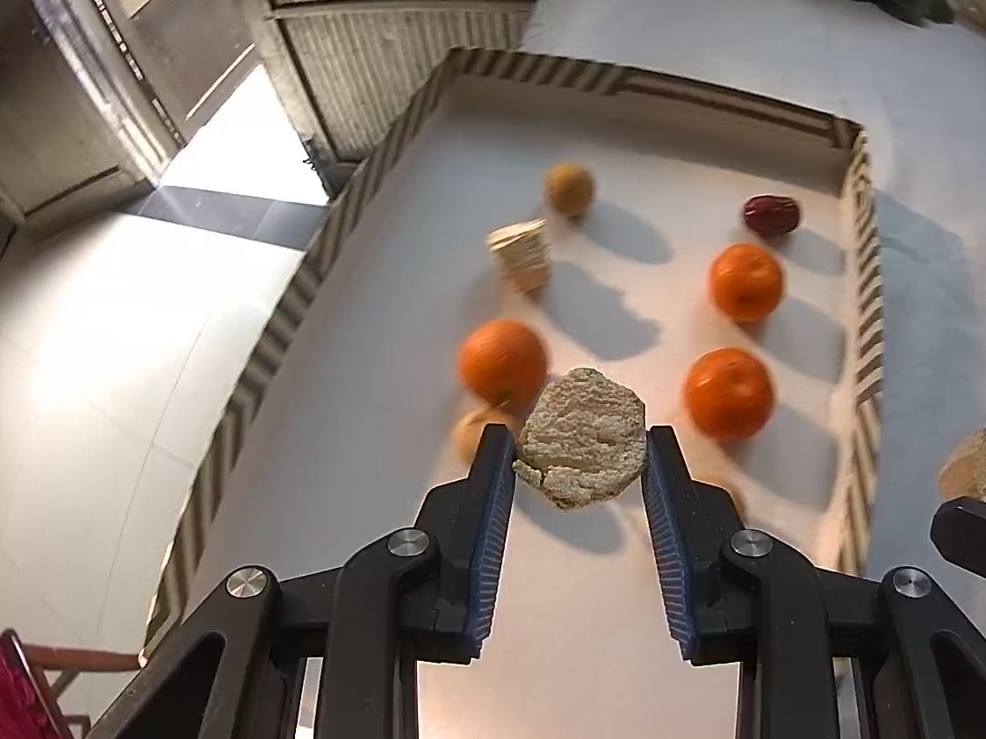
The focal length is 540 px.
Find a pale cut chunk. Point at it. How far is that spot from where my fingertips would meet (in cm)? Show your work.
Where the fingertips would meet: at (573, 456), depth ≈ 13.1 cm
Pale cut chunk: at (521, 258), depth ≈ 20.9 cm
Ahead = object depth - fingertip depth = 20.9 - 13.1 = 7.8 cm
Right of the fingertips ≈ -2.1 cm
Down from the fingertips ≈ -5.7 cm
Total distance = √(ahead² + right² + down²) = √(7.8² + (-2.1)² + (-5.7)²) = 9.9 cm
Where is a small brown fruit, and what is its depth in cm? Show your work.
Location: (569, 188)
Edge pixels: (557, 215), (579, 164)
Apparent size = √((579 - 557)² + (215 - 164)²) = 56 px
Real size ≈ 2.5 cm
Distance = focal length × real size / apparent size = 540 × 2.5 / 56 = 24.1 cm
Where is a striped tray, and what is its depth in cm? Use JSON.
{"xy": [860, 304], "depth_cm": 20.1}
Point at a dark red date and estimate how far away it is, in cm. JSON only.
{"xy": [771, 214], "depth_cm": 22.8}
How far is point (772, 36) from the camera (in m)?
0.329
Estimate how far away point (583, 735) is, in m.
0.144
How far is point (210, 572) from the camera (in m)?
0.157
